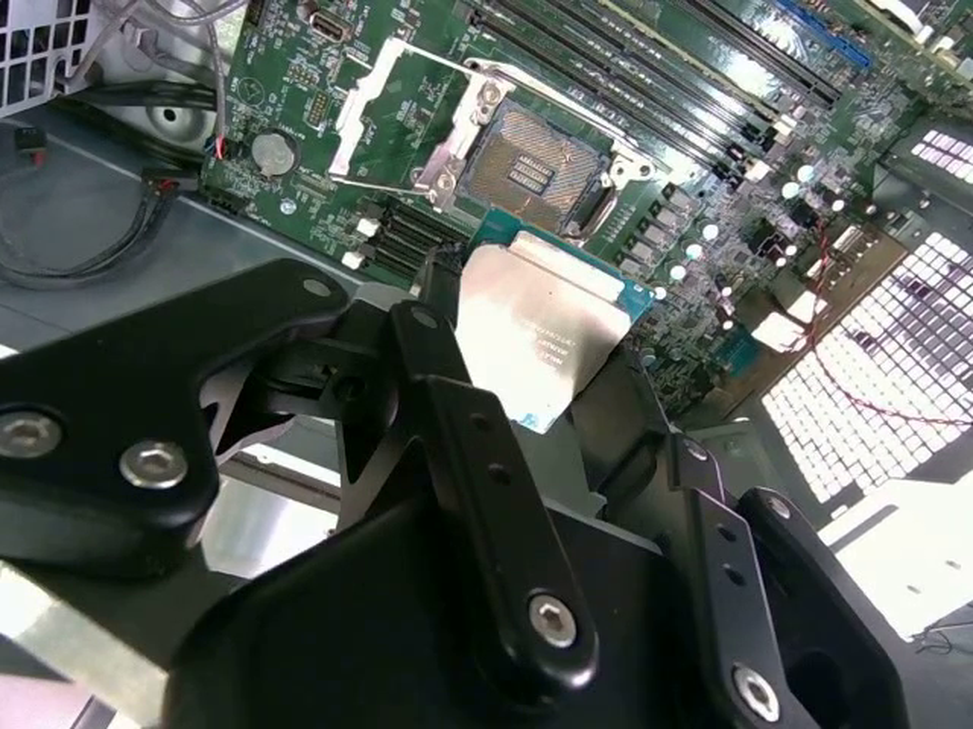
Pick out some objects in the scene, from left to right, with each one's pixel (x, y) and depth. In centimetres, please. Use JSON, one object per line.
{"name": "black cable", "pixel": [96, 119], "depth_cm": 29.5}
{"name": "black cable", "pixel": [151, 93], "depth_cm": 28.5}
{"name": "black cable", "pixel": [158, 195], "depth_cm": 27.9}
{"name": "black RAM slot", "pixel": [497, 28], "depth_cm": 25.5}
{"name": "metal CPU socket", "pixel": [538, 173], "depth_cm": 29.0}
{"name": "black RAM slot", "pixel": [627, 81], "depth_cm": 26.6}
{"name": "black RAM slot", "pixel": [649, 64], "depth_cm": 26.2}
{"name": "green motherboard", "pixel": [695, 149], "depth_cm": 28.3}
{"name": "black RAM slot", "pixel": [742, 37], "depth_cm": 25.4}

